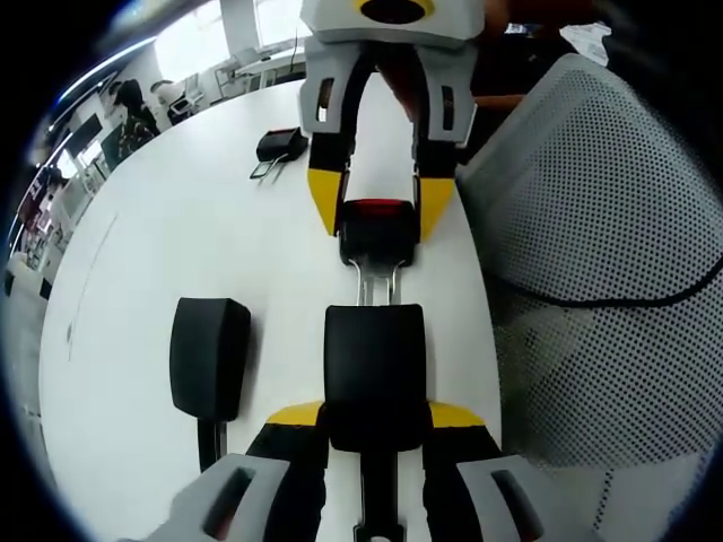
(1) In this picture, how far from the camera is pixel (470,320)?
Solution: 5.6in.
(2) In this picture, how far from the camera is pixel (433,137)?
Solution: 4.3in.
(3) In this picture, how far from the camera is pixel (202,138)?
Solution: 11.9in.
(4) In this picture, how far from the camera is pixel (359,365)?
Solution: 4.0in.
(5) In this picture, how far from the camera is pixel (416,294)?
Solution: 6.0in.
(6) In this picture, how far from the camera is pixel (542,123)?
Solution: 4.4in.
